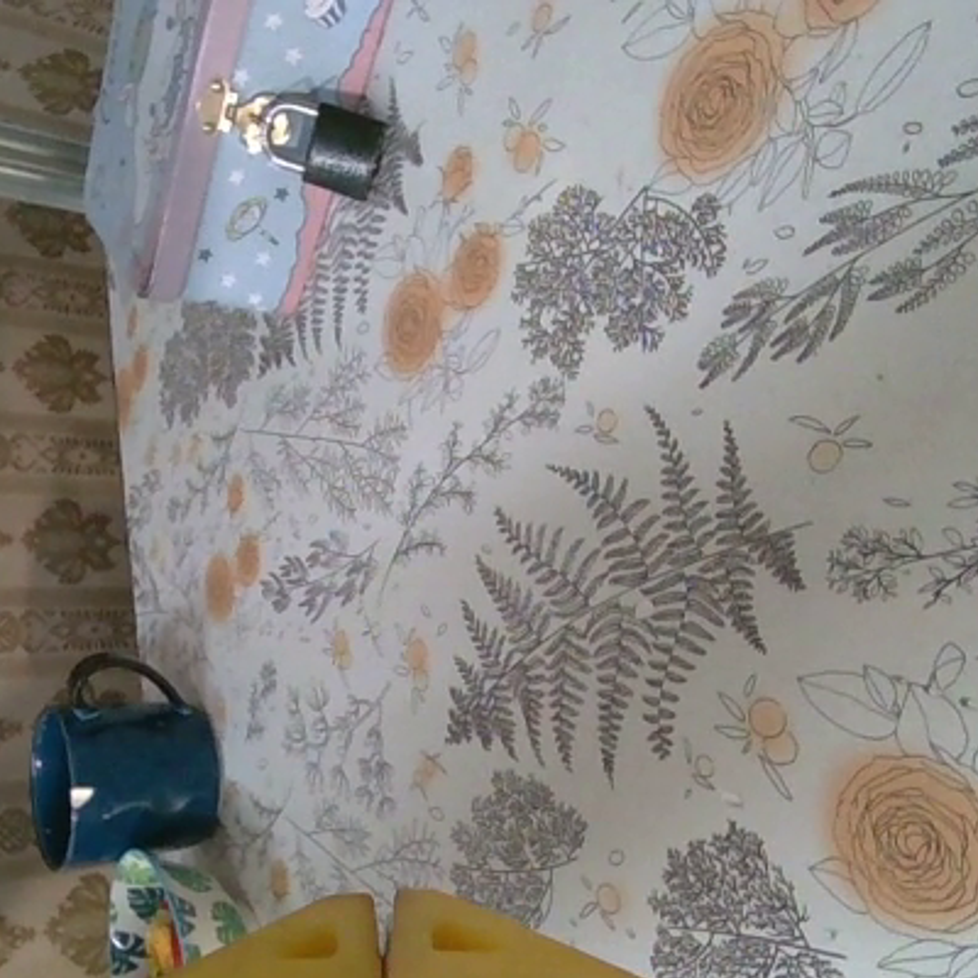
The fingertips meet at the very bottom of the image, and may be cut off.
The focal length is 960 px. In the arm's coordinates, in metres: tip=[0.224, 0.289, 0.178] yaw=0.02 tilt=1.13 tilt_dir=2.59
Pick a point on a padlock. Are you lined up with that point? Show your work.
Padlock: at (328, 145)
Spot straight below the gripper: right of the image
Gap right in the image ≈ -0.249 m
Gap up in the image ≈ 0.236 m
Image right, in the arm's axes = (cos(yaw), sin(yaw)) = (cos(0.02), sin(0.02)) = (1.000, 0.020)
Image up, in the arm's axes = (-sin(yaw), cos(yaw)) = (-0.020, 1.000)
Move = gap right × image right + gap up × image up = -0.249 × (1.000, 0.020) + 0.236 × (-0.020, 1.000) = (-0.254, 0.231) m
Goal = tip + move = (0.224, 0.289) + (-0.254, 0.231) = (-0.030, 0.520) m
Length of the move = √((-0.254)² + 0.231²) = 0.343 m
Lined up (within 0.02 m)? 0.343 ≥ 0.02, so no
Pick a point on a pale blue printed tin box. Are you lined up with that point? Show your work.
Pale blue printed tin box: at (199, 218)
Spot straight below the gripper: right of the image
Gap right in the image ≈ -0.297 m
Gap up in the image ≈ 0.217 m
Image right, in the arm's axes = (cos(yaw), sin(yaw)) = (cos(0.02), sin(0.02)) = (1.000, 0.020)
Image up, in the arm's axes = (-sin(yaw), cos(yaw)) = (-0.020, 1.000)
Move = gap right × image right + gap up × image up = -0.297 × (1.000, 0.020) + 0.217 × (-0.020, 1.000) = (-0.301, 0.211) m
Goal = tip + move = (0.224, 0.289) + (-0.301, 0.211) = (-0.077, 0.500) m
Length of the move = √((-0.301)² + 0.211²) = 0.368 m
Lined up (within 0.02 m)? 0.368 ≥ 0.02, so no
